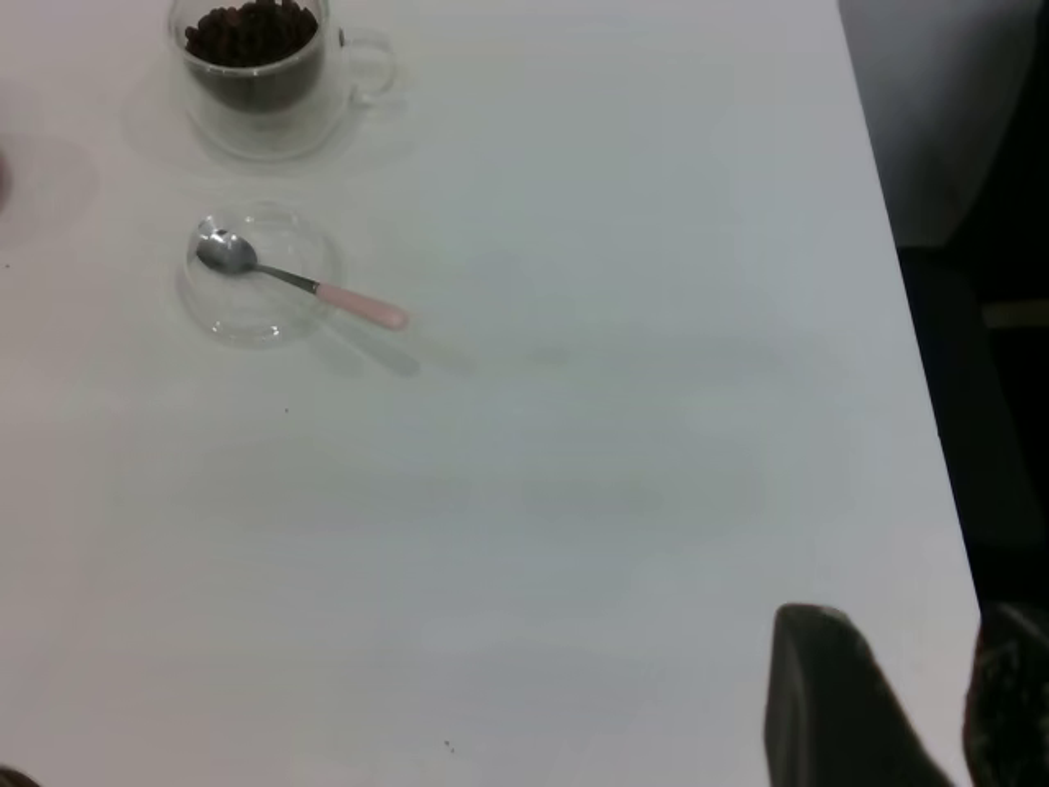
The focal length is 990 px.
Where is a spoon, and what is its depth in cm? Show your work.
Location: (223, 250)
Opposite edges: (200, 242), (406, 325)
Apparent size = √((406 − 200)² + (325 − 242)²) = 222 px
True size ≈ 12.6 cm
Distance = focal length × true size / apparent size = 990 × 12.6 / 222 = 56.2 cm
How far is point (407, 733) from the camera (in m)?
0.438
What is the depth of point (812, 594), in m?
0.474
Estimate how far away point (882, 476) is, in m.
0.505
